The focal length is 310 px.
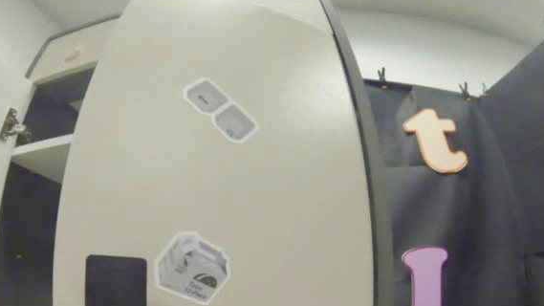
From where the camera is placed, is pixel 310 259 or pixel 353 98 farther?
pixel 353 98

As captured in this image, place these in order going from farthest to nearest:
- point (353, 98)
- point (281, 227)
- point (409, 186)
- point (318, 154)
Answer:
point (409, 186) > point (353, 98) > point (318, 154) > point (281, 227)

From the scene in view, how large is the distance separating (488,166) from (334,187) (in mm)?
879

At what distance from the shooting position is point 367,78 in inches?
41.80

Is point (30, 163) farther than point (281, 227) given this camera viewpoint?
Yes

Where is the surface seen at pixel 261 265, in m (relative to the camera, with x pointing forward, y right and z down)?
(0.225, -0.007, 0.099)

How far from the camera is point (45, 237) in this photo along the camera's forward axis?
40.1 centimetres

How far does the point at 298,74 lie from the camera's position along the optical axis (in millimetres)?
330

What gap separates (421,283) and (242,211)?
69.3cm

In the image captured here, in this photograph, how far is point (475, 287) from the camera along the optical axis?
667 millimetres

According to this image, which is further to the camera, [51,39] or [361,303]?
[51,39]

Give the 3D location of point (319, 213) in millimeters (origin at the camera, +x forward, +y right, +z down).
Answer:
(259, 42, 58)

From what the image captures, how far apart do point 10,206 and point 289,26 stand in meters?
0.491

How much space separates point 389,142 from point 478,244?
1.456 feet

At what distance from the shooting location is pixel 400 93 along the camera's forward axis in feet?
3.382

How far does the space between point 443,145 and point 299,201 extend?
2.717 ft

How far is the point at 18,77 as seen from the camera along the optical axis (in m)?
0.366

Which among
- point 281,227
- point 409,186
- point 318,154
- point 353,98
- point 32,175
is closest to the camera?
point 281,227

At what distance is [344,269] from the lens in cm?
24.2

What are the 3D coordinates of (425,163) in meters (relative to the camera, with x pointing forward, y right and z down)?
(0.859, 0.469, 0.005)

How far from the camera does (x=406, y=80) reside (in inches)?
42.01

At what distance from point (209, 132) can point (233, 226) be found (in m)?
0.095

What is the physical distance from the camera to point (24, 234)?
0.351 meters
